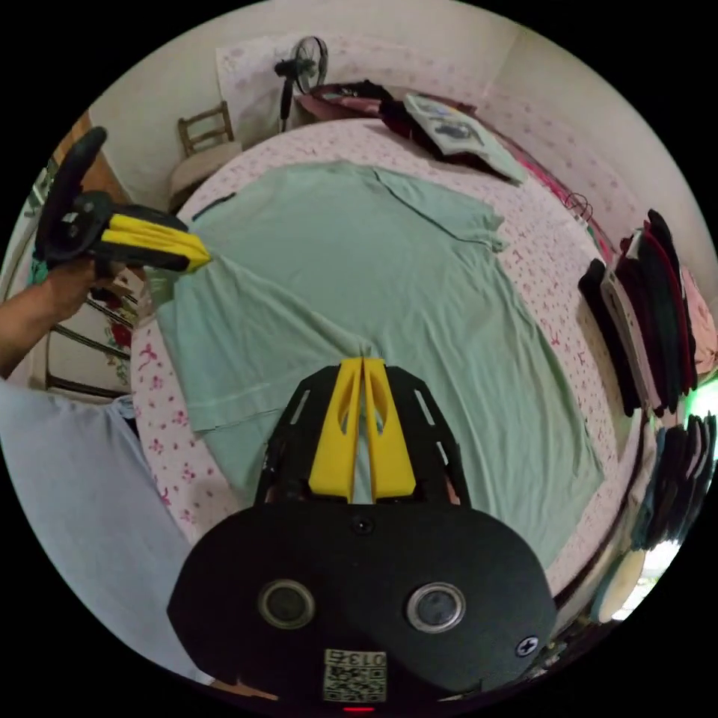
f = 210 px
1. How far is the surface at (471, 471) from me, looking through this camera? Report lengths in cm. A rough figure will do. Say it as you would aloud.
Seventeen centimetres
2. Distance to the surface at (434, 274) exceeds distance to the surface at (185, 376) by how much? Report lengths in cm. A rough figure will do. Say it as you would aloud.
Six centimetres
3. What is the distance between the camera and the surface at (508, 428)? Report lengths in cm. A rough figure will do. Say it as you would aloud.
Nineteen centimetres
4. Distance, the surface at (508, 428) to the surface at (434, 274)? Report lengths in cm. A rough figure will do. Say it as you would aloud.
Nineteen centimetres
5. what depth is the surface at (185, 357) at
Report lengths in cm. A rough figure will do. Say it as you would aloud.
Sixteen centimetres
6. Using depth, how far is the surface at (185, 357) from the surface at (185, 376)? Report lengths in cm. A rough figure will do. Say it as you would aloud.
Two centimetres
7. Find the depth of the surface at (459, 288). Report lengths in cm. A rough figure will do. Say it as you would aloud.
Twenty-two centimetres
